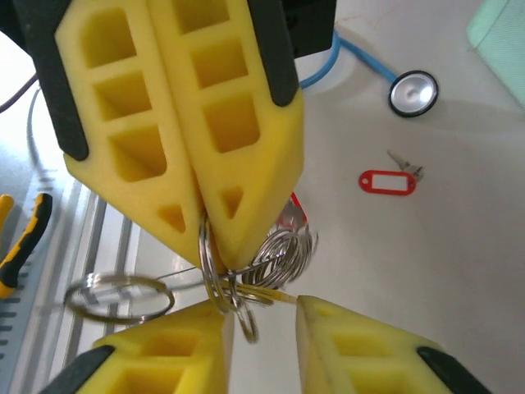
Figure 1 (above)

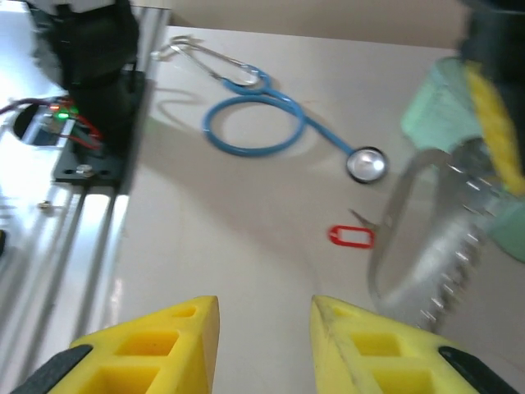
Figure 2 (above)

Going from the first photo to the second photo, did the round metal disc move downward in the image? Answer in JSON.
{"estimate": "yes"}
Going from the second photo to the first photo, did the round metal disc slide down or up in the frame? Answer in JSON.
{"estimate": "up"}
